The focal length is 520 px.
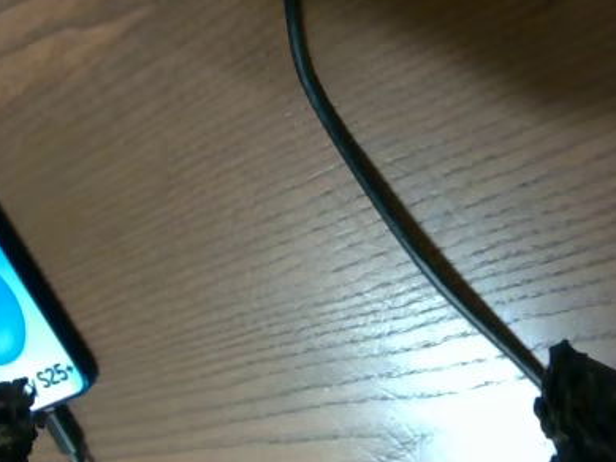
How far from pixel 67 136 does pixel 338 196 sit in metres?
0.109

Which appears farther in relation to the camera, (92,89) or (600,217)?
(92,89)

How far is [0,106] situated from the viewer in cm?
19.7

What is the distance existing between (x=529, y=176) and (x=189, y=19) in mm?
120

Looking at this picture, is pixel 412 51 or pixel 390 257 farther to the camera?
pixel 390 257

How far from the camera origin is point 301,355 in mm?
197

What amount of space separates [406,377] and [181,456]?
11.1 cm

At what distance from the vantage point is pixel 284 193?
0.180m

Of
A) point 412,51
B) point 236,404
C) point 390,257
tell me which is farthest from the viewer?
point 236,404

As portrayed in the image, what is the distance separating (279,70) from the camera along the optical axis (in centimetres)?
16.8

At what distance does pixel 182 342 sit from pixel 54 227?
0.073 m

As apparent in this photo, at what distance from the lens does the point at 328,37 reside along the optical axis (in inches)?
6.36

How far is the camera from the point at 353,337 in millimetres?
189

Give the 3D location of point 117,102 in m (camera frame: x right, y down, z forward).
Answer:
(-0.071, -0.048, 0.185)

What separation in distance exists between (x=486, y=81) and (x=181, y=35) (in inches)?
3.93

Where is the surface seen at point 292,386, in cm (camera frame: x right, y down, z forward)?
(-0.7, 6.1, 20.2)

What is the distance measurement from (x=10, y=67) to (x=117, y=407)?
153 mm

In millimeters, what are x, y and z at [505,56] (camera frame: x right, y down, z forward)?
(57, -50, 152)

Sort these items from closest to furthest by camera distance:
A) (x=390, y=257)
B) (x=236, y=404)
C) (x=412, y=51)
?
(x=412, y=51), (x=390, y=257), (x=236, y=404)

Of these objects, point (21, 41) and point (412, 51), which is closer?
point (412, 51)

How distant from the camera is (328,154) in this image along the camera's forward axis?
0.565ft

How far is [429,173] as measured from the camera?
0.545 ft

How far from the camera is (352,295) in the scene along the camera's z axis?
0.185 meters
